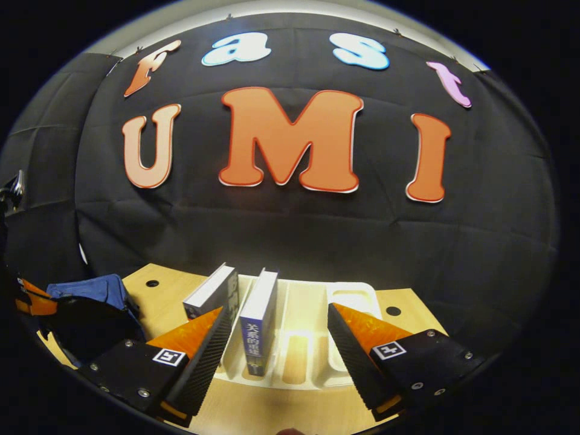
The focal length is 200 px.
What's the straight distance from point (x=287, y=84) over to the white bookshelf located at (x=306, y=338)?

775 mm.

How much depth separates the white bookshelf located at (x=306, y=338) from point (x=110, y=252)?

212 mm.

Is point (x=203, y=195) set back farther from the camera than point (x=312, y=306)? Answer yes or no.

Yes.

Point (x=241, y=168) is how far from point (x=265, y=166)?

67 mm.

Range to point (x=287, y=84)?

435 mm.

Tell me how far into the scene point (x=241, y=168) sits, measured from the camera.

502 mm.

What's the distance to point (x=306, y=196) from the camera position?

520 mm.

Please report the distance between the lens and point (x=265, y=166).

498 mm.

